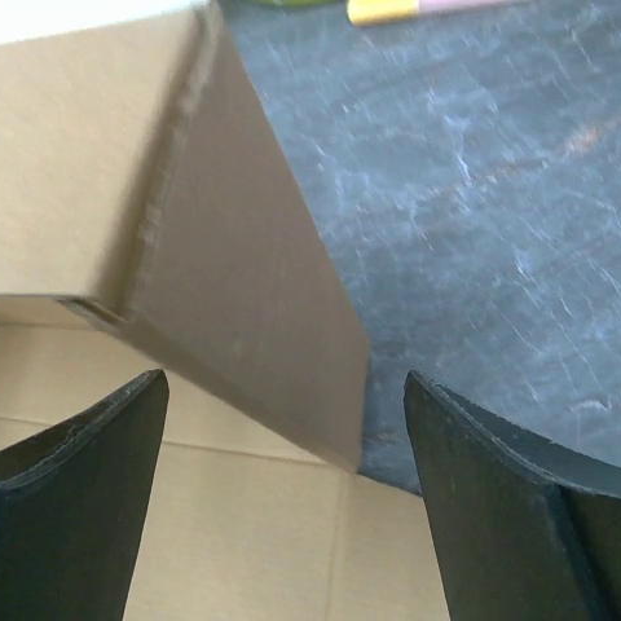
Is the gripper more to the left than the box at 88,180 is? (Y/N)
N
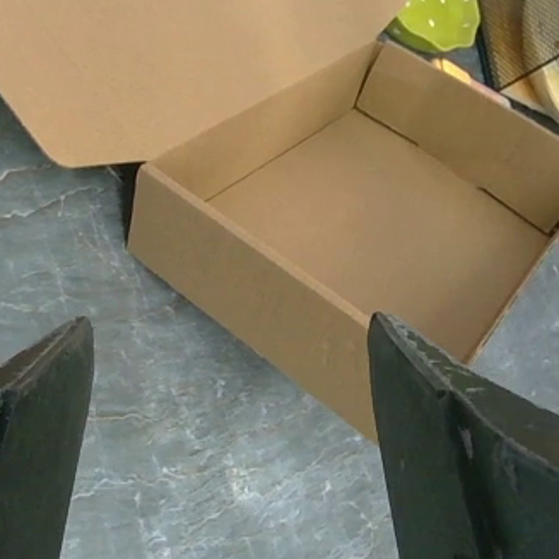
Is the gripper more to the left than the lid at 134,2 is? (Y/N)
N
